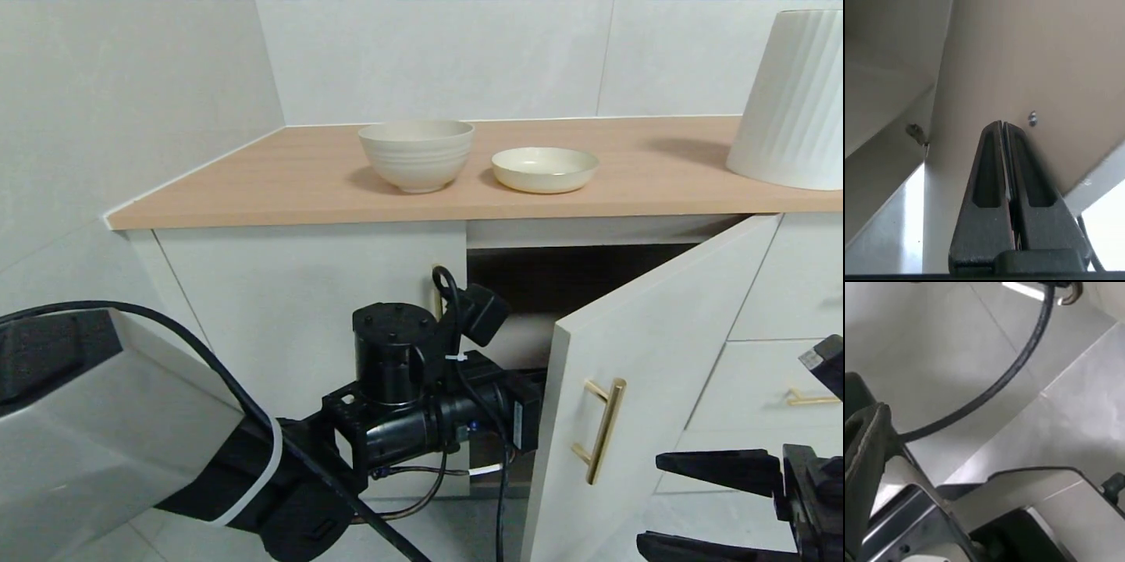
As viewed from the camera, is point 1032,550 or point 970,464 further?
point 970,464

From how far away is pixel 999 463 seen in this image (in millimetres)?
970

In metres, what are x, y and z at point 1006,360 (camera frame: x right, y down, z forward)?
(0.047, -0.136, 0.885)

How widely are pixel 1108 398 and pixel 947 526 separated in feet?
1.822

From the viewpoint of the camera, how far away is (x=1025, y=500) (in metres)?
0.659

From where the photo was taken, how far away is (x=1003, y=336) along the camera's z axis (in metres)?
0.842

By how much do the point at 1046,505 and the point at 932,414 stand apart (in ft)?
1.254

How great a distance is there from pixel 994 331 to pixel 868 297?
0.256 metres

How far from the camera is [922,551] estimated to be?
1.446 ft

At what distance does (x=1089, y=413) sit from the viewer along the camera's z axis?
88.4cm

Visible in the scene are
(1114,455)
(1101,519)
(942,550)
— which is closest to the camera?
(942,550)

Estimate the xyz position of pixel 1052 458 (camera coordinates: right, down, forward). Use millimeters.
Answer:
(152, 83, 890)

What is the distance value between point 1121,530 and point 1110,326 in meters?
0.544

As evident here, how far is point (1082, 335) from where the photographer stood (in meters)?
0.922

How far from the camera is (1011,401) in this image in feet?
3.157

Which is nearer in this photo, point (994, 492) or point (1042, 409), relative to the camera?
point (994, 492)

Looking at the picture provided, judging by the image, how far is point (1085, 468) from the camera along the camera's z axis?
838mm

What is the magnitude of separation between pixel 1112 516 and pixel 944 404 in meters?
0.465

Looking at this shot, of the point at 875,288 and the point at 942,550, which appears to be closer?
the point at 942,550

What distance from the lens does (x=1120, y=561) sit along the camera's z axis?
55.5cm

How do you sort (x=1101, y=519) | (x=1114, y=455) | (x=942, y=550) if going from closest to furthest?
(x=942, y=550) < (x=1101, y=519) < (x=1114, y=455)

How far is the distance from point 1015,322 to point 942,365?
6.99 inches

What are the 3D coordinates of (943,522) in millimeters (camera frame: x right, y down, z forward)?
(-47, 114, 455)
